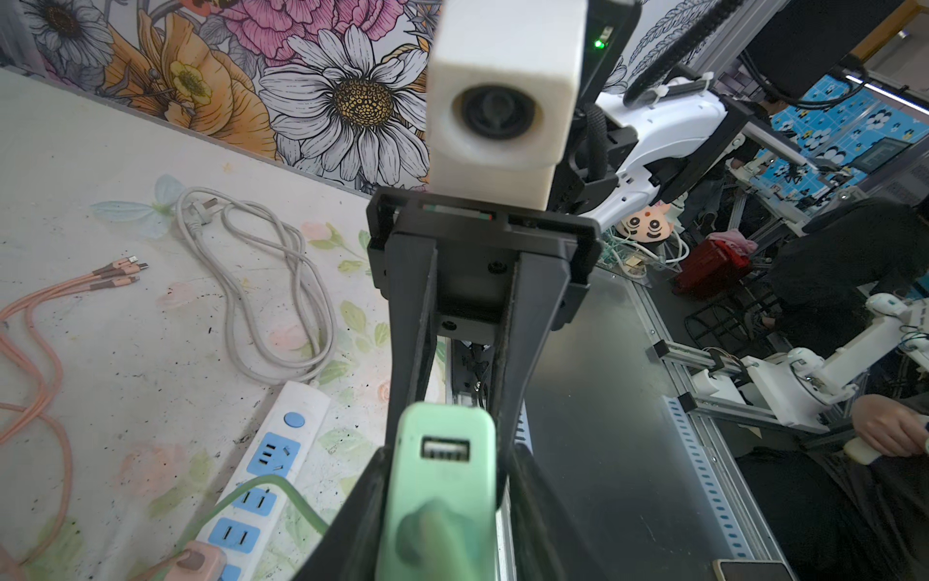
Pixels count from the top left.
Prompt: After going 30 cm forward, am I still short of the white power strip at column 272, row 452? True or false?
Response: False

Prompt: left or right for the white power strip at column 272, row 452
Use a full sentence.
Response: From the hand's current position, the white power strip at column 272, row 452 is to the left.

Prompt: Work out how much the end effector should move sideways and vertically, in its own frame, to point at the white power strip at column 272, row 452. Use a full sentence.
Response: It's 16.7 cm left and 18.5 cm down in the gripper's frame.

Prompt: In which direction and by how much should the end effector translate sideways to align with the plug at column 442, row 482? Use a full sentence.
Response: The left/right gap between the gripper fingers and the plug at column 442, row 482 measures 0.2 cm left.

